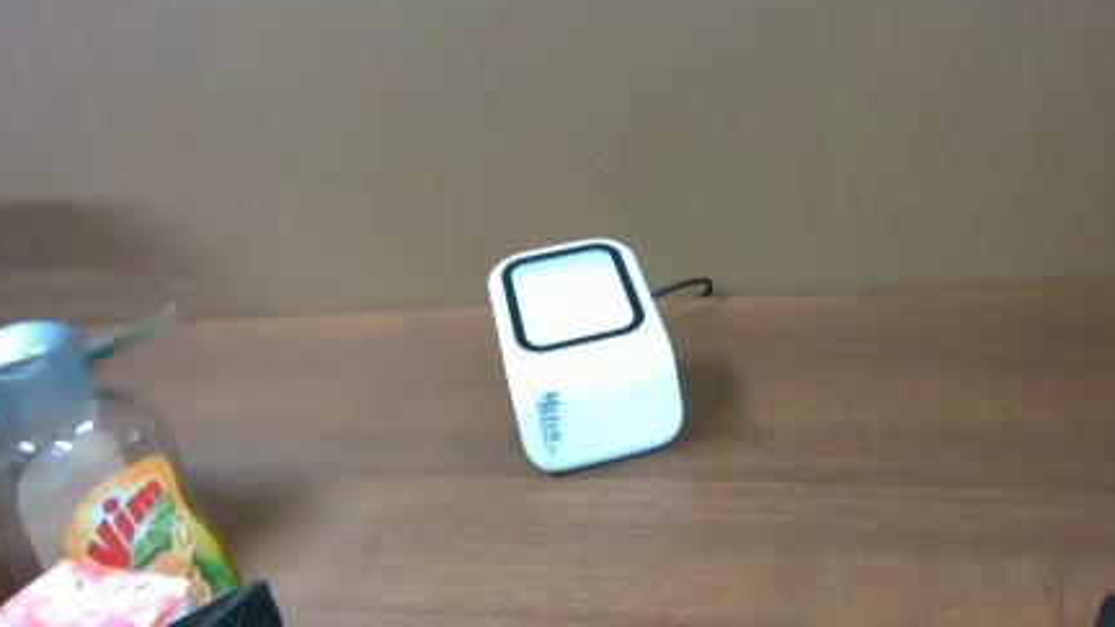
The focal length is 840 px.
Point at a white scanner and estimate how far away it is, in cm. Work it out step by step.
Location: (579, 323)
Endpoints: (507, 369), (666, 334)
Span in pixels = √((666 − 507)² + (369 − 334)²) = 163 px
Actual span ≈ 8.6 cm
Distance = focal length × actual span / span in pixels = 840 × 8.6 / 163 = 44.3 cm
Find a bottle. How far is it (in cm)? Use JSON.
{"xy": [81, 465], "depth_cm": 28.5}
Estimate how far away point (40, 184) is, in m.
0.694
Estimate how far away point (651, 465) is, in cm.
45.1
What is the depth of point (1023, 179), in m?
0.569
